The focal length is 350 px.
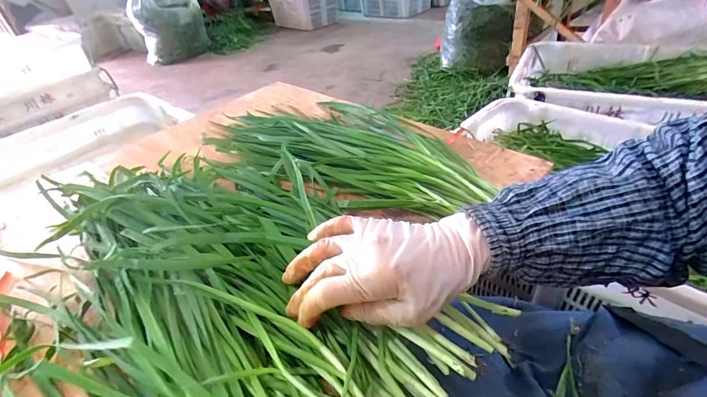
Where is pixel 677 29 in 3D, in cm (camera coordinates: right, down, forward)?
(105.8, -55.4, 114.7)

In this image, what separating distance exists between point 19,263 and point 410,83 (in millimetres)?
2025

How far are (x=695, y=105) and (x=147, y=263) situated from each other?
1.183 meters

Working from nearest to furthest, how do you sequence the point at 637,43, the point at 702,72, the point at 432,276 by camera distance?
the point at 432,276
the point at 702,72
the point at 637,43

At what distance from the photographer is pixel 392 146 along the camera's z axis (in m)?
0.452

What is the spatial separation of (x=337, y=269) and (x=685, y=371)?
32.6cm

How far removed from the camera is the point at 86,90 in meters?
1.400

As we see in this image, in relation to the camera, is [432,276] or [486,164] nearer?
[432,276]

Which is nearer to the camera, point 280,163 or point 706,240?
point 706,240

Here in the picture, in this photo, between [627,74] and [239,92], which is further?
[239,92]

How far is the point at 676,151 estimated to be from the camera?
0.818 ft

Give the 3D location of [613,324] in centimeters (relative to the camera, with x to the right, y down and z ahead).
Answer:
(28.6, 13.9, 38.5)

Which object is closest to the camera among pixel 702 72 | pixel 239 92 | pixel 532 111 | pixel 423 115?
pixel 532 111

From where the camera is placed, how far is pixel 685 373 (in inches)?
12.10

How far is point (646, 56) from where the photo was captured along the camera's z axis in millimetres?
1193

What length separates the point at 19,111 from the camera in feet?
4.170

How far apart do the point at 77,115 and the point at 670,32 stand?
186.0cm

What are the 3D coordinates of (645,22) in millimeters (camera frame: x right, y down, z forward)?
(992, -598, 1192)

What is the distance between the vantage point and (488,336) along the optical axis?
0.288m

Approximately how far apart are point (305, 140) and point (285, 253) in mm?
235

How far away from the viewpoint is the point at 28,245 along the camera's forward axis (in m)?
0.442

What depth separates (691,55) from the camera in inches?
44.10

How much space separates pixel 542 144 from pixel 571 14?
1595 mm
